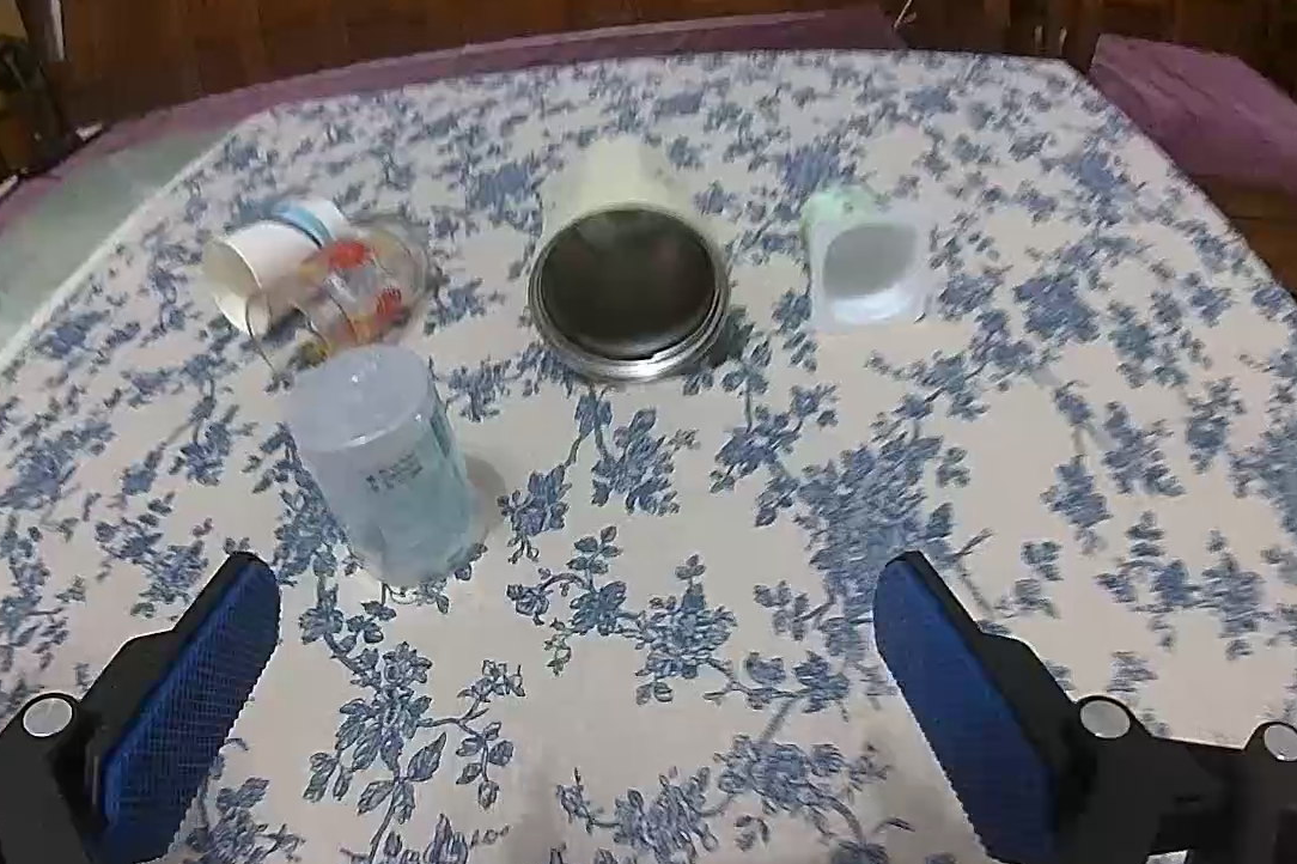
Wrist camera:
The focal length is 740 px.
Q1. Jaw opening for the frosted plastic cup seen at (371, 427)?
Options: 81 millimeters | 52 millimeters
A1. 52 millimeters

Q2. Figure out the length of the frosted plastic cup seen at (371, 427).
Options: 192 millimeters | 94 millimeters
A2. 94 millimeters

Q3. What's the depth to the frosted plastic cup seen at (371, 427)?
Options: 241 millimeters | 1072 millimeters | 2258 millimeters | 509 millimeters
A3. 241 millimeters

